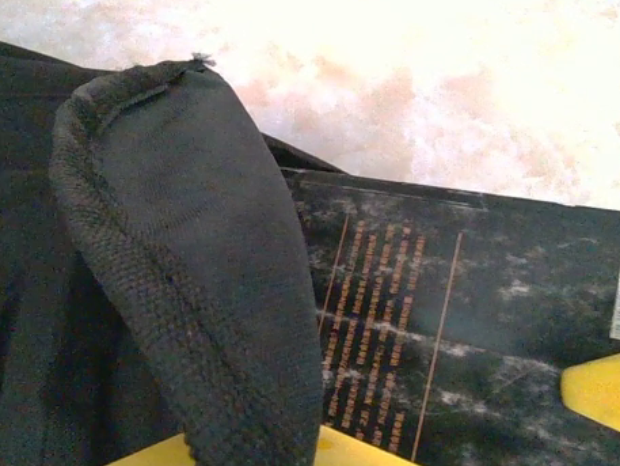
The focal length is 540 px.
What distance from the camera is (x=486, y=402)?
226mm

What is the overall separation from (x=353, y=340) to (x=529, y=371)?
73mm

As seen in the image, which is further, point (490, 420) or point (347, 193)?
point (347, 193)

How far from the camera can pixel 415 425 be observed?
228 mm

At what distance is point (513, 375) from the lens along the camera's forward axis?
226 millimetres

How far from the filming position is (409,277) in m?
0.25

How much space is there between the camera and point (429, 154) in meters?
0.46

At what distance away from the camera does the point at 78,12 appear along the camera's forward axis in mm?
431

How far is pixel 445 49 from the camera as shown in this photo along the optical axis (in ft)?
1.64

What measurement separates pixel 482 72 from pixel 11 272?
42.5cm

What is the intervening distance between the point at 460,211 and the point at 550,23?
38.2 cm

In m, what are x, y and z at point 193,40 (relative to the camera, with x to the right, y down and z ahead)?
(-0.099, -0.163, 0.447)

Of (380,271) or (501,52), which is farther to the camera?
(501,52)

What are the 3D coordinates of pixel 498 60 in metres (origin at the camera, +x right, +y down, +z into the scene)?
(0.173, -0.159, 0.510)

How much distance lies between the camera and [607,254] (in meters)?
0.23

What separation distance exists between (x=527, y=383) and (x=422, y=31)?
0.37 metres

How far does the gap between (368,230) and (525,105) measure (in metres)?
0.32

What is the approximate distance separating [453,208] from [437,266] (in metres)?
0.03

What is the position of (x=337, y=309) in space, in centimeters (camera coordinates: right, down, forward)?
(1.2, 3.5, 25.0)

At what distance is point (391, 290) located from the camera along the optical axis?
247mm

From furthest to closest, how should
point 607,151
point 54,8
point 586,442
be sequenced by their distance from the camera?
point 607,151
point 54,8
point 586,442

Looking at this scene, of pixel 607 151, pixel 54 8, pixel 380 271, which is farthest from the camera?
pixel 607 151
